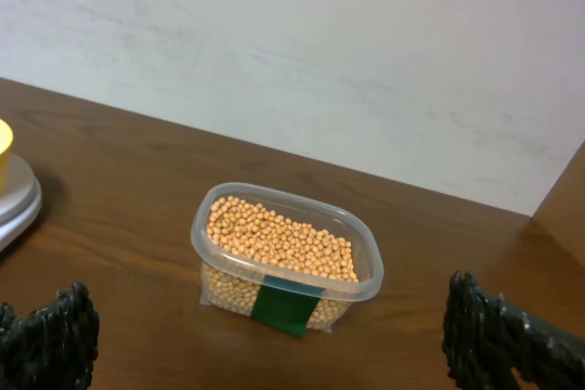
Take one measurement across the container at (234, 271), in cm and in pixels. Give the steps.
Actual span ~ 14.7 cm
Edge pixels: (191, 235), (380, 282)
Apparent span = sqrt((380 - 191)**2 + (282 - 235)**2) = 195 px
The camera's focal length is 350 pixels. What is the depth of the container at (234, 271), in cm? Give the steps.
Distance = focal length * actual span / apparent span = 350 * 14.7 / 195 = 26.4 cm
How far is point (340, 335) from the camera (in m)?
0.306
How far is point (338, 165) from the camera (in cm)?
64.2
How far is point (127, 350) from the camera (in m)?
0.249
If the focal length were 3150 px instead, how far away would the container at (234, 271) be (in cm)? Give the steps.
Distance = focal length * actual span / apparent span = 3150 * 14.7 / 195 = 237.5 cm
